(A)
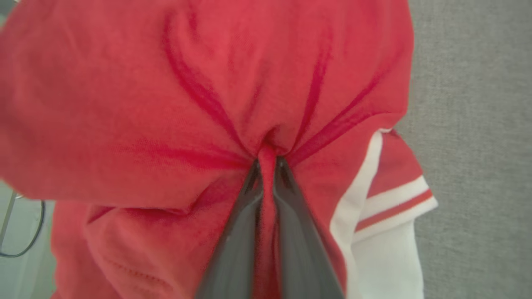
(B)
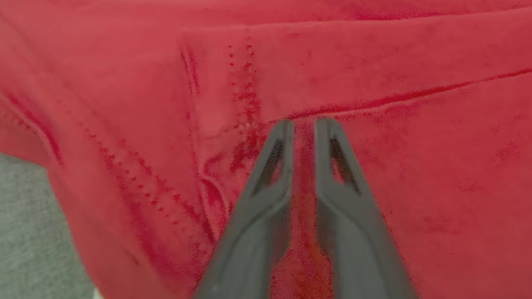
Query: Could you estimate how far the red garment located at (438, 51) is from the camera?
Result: 12.8 cm
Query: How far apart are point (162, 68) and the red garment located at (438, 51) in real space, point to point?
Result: 8.6 cm
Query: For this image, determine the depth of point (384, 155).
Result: 11.4 cm
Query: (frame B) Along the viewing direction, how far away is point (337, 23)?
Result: 13.1 cm
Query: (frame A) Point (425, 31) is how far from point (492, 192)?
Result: 9.6 cm
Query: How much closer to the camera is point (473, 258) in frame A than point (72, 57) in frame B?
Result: 4.3 cm
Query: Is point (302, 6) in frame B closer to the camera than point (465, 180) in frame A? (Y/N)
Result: N
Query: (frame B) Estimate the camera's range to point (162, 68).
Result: 12.9 cm
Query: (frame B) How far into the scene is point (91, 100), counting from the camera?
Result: 12.6 cm
